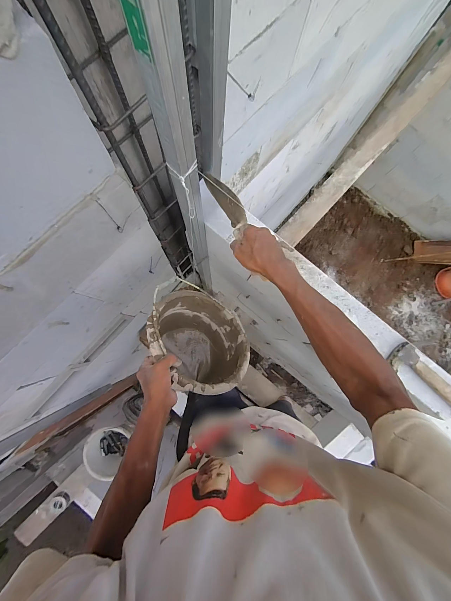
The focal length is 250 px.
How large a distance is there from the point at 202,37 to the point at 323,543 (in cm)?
59.5

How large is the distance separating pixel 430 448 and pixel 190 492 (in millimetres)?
252

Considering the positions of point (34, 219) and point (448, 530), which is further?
point (34, 219)

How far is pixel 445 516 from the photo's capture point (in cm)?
19.6

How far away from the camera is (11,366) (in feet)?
2.041

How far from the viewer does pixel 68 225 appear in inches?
16.83

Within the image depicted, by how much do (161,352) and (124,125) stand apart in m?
0.484

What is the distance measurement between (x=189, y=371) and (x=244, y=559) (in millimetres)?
593

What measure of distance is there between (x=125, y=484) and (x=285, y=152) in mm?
1357

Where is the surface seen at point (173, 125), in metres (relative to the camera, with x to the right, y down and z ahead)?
(-0.064, -0.216, 0.304)

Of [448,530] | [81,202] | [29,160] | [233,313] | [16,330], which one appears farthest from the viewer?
[233,313]

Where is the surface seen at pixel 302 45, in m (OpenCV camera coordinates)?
(0.192, -0.633, 0.613)

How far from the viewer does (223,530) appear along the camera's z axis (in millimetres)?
220

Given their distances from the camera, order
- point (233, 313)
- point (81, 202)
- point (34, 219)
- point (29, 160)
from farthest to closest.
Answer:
point (233, 313) > point (81, 202) > point (34, 219) > point (29, 160)

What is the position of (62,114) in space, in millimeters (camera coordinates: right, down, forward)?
(-195, -222, 294)

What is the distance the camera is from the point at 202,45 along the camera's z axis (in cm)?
35.4

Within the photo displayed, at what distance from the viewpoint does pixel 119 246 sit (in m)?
0.608

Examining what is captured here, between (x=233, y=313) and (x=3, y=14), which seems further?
(x=233, y=313)

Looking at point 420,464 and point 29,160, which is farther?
point 29,160

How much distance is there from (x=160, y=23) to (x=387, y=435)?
0.456 metres

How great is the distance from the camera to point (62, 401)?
1.297 m

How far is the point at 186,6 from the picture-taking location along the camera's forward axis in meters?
0.325

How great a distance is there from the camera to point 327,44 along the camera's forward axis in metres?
0.729
